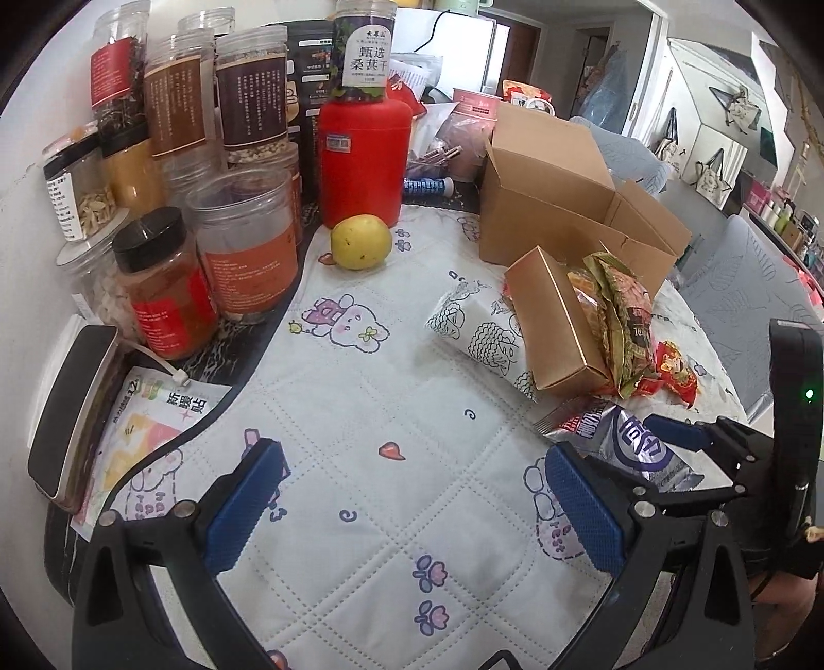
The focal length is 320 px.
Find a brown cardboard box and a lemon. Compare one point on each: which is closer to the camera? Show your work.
Brown cardboard box: pixel (547, 194), depth ≈ 44.9 cm
Lemon: pixel (361, 240), depth ≈ 26.5 cm
Depths: 26.5 < 44.9
Closer: lemon
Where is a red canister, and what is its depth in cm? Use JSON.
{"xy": [364, 138], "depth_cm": 25.3}
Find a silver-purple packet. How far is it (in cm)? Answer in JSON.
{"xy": [596, 426], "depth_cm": 17.7}
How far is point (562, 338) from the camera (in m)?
0.18
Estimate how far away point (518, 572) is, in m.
0.13
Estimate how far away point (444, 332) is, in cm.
22.2
